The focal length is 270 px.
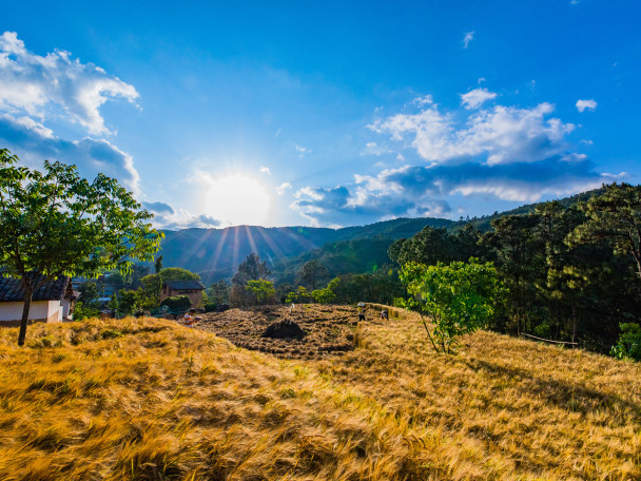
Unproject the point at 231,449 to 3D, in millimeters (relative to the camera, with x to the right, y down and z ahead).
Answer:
(-891, 2104, 2680)

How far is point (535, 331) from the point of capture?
33239 millimetres

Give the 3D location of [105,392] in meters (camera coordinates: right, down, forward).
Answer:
(-2.88, 2.06, 3.60)

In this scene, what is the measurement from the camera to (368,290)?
5547 cm

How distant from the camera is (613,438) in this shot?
5.23m

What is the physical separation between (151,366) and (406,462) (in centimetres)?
453

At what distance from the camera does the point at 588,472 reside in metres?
4.05

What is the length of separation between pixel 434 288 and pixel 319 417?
9.06 metres

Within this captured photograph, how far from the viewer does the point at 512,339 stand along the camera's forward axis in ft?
59.7

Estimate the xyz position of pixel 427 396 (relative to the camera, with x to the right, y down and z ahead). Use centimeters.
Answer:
(292, 427, 731)

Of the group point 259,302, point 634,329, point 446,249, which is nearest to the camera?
point 634,329

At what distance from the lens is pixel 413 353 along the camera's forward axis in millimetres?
12366

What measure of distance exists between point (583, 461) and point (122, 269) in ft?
36.1

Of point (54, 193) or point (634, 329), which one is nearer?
point (54, 193)

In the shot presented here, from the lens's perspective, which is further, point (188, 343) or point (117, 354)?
point (188, 343)

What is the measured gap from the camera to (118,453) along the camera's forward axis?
235 cm

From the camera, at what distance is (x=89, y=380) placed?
3.89 m

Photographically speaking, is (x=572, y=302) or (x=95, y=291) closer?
(x=572, y=302)

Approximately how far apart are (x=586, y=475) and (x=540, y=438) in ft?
3.62

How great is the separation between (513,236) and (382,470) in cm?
3676

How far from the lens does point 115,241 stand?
7.98 meters

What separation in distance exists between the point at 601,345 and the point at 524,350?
2442 cm

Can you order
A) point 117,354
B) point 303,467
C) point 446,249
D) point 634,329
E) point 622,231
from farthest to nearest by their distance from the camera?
point 446,249 > point 622,231 > point 634,329 > point 117,354 > point 303,467
